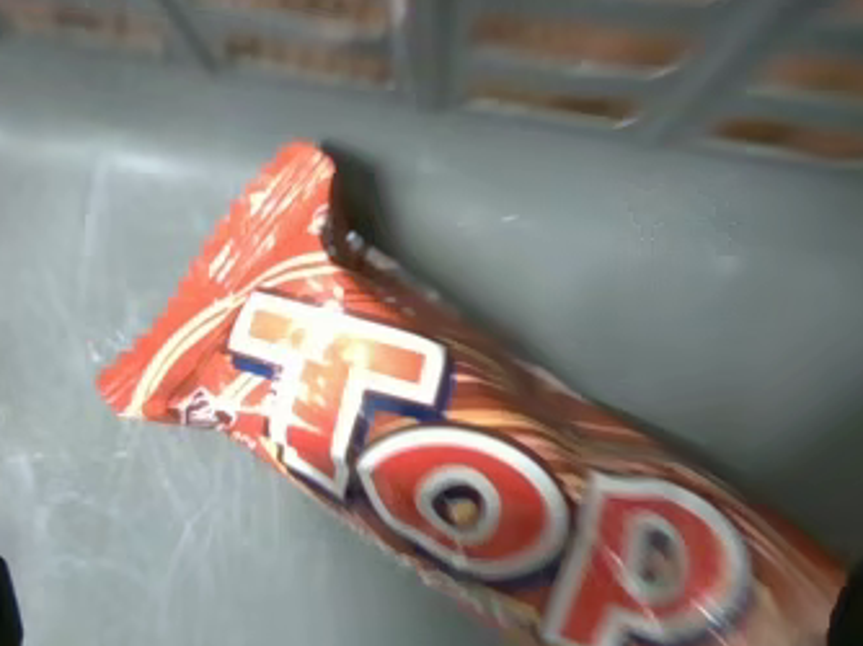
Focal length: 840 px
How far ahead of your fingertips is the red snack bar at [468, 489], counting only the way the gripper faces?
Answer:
3.0 centimetres
